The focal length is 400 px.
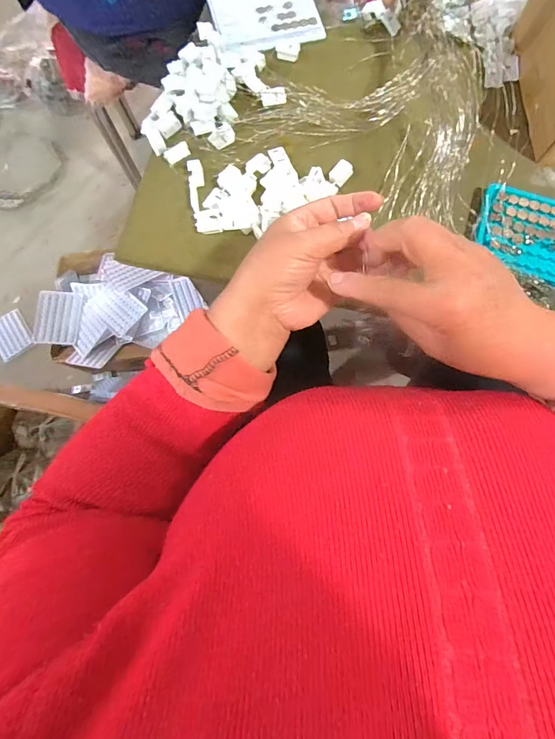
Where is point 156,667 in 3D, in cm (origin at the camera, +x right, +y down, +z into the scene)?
(-4.7, 11.7, 17.6)

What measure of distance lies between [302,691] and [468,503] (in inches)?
4.45

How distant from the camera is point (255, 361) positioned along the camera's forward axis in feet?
1.008

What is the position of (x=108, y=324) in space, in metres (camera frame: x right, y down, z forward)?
(-0.401, -0.117, 0.998)

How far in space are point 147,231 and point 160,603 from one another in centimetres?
36.3

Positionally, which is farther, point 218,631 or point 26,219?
point 26,219

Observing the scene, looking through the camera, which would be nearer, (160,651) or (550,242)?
(160,651)

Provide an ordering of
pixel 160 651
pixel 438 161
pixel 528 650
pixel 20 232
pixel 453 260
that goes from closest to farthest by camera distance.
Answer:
1. pixel 528 650
2. pixel 160 651
3. pixel 453 260
4. pixel 438 161
5. pixel 20 232

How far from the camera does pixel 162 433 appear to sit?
1.000 ft

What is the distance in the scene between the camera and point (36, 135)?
1.391 meters

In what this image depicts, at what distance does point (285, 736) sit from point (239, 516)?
91mm

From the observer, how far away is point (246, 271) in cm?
29.3

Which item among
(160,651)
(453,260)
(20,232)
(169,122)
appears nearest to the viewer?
(160,651)

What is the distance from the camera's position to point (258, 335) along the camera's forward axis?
0.990 feet

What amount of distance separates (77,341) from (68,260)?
22.7cm

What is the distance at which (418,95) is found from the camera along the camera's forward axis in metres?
0.378

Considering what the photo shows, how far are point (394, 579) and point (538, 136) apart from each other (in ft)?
1.585

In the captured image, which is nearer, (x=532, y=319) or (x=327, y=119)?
(x=532, y=319)

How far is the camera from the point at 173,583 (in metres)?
0.202

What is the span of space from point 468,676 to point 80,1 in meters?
0.917

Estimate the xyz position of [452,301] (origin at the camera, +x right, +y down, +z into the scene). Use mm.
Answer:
(109, -43, 235)

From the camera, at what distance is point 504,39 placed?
43.9cm

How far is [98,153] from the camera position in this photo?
1.343m
